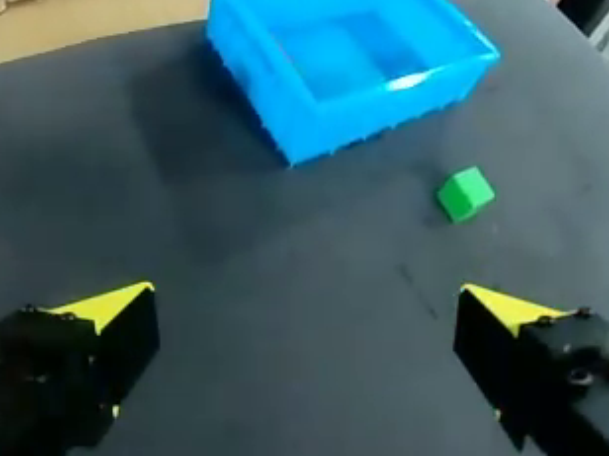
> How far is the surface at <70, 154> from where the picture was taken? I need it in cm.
26.3 cm
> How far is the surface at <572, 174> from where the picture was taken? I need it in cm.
39.4 cm
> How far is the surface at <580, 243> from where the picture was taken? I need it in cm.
34.9 cm
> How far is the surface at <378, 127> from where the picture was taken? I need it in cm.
33.3 cm
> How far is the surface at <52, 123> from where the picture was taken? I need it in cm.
26.9 cm
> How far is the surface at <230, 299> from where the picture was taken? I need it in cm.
25.2 cm
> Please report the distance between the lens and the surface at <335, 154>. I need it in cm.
32.2 cm
